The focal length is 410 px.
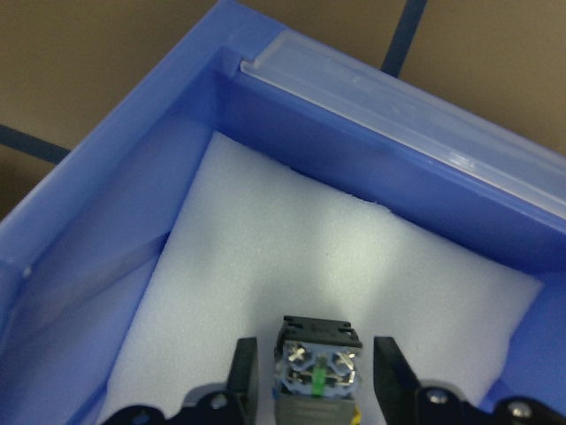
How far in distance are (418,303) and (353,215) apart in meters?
0.05

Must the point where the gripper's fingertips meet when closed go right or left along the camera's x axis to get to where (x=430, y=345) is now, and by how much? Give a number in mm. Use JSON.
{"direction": "right", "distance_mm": 59}

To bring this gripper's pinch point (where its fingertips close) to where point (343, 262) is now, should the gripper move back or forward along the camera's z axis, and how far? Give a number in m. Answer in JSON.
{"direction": "forward", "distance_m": 0.034}

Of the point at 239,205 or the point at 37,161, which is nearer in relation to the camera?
the point at 239,205

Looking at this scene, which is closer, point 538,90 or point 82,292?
point 82,292

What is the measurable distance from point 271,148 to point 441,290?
0.10 metres

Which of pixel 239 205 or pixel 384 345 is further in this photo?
pixel 239 205

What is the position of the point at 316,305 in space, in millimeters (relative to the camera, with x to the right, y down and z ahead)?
(15, 44, 197)

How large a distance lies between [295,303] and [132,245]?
0.275 ft

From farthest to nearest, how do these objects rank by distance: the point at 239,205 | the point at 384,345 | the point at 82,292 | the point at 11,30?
1. the point at 11,30
2. the point at 239,205
3. the point at 384,345
4. the point at 82,292

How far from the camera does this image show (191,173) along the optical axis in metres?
0.18

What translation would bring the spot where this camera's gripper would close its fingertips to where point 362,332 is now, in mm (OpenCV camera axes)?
(25, 0, 38)

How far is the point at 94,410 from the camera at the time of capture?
0.19 m

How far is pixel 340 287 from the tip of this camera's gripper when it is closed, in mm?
44

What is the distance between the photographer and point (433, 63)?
0.21 metres

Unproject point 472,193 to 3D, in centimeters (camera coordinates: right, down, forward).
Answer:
(7.2, -0.7, 15.7)

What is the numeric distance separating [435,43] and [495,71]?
3.5 centimetres

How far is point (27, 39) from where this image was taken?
21.2cm

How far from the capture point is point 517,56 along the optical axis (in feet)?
0.70

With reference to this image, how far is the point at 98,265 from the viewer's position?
0.404 feet

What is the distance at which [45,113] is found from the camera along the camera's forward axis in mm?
216

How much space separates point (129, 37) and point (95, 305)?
0.14 meters

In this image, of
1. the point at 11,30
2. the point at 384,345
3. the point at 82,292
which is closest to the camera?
the point at 82,292

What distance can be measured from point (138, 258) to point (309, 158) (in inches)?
3.22

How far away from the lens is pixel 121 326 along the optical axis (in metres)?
0.18

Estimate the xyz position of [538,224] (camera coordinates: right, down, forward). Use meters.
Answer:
(0.097, 0.005, 0.158)

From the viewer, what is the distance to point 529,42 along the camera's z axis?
0.21 metres
